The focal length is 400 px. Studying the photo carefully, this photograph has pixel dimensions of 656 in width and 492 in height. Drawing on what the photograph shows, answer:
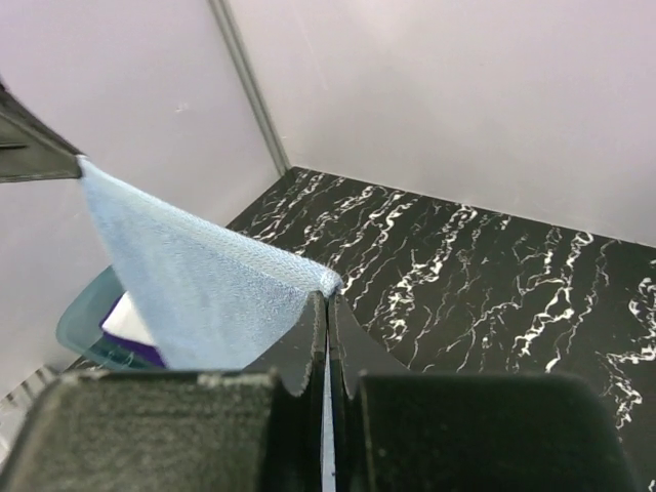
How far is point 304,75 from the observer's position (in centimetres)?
85.6

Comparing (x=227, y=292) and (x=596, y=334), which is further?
(x=596, y=334)

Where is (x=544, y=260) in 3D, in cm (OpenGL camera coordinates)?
(36.3, -1.8, -68.1)

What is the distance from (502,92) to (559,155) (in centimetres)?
13.6

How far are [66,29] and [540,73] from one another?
0.772 meters

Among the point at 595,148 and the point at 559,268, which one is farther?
the point at 559,268

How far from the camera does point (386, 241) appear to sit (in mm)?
812

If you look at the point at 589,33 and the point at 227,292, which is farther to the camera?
the point at 589,33

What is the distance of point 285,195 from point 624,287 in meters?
0.729

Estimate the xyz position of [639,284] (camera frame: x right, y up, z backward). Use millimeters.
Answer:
(469, -52, -606)

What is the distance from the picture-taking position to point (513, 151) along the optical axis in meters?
0.684

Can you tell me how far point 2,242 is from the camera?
2.293 feet

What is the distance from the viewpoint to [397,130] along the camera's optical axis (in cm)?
80.8

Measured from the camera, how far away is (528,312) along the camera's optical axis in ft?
2.037

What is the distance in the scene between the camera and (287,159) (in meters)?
1.116

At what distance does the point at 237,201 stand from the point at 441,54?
61.8cm

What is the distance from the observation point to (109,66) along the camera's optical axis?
74.1 cm

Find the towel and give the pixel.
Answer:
(195, 287)
